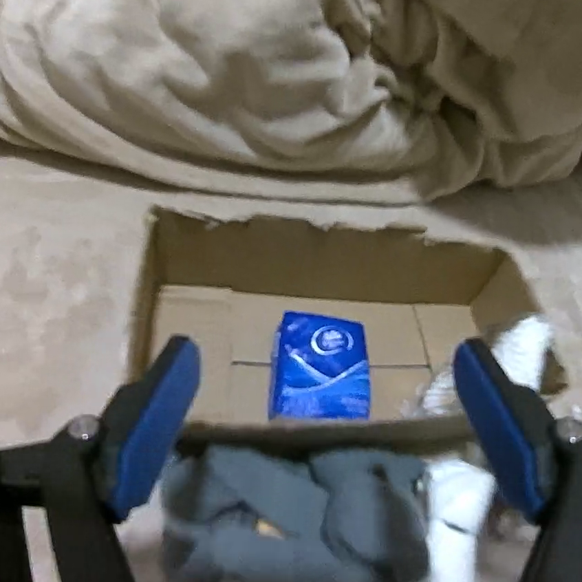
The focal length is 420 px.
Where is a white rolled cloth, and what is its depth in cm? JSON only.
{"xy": [454, 494], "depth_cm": 18.5}
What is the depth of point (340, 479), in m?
0.17
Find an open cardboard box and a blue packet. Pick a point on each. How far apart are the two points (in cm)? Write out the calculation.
Open cardboard box: at (182, 267), depth ≈ 26.2 cm
Blue packet: at (320, 367), depth ≈ 24.0 cm
Difference in the image plane ≈ 10.6 cm
Depth difference = 26.2 − 24.0 = 2.2 cm
Total distance = √(difference in the image plane² + depth difference²) = √(10.6² + 2.2²) = 10.8 cm
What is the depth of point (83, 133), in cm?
32.1
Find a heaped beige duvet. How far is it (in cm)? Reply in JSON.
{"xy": [223, 54], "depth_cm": 29.7}
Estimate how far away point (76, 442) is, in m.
0.07
